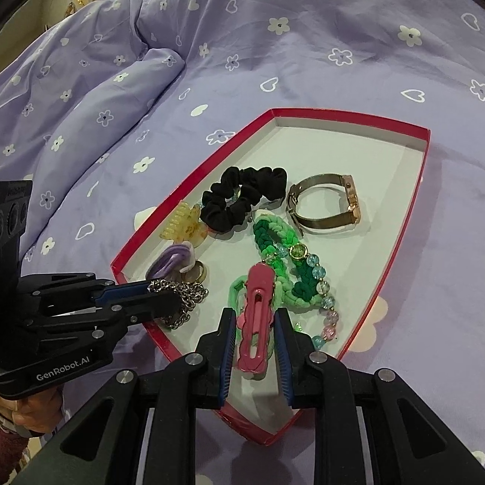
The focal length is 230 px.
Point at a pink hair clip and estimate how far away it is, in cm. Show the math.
Pixel: (256, 320)
Edges: (248, 373), (262, 262)
Apparent size = √((262 − 248)² + (373 − 262)²) = 112 px
True size ≈ 5.7 cm
Distance from the camera = focal length × true size / apparent size = 230 × 5.7 / 112 = 11.7 cm
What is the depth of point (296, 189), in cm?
19.2
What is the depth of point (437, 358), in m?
0.089
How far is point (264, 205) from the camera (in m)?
0.199
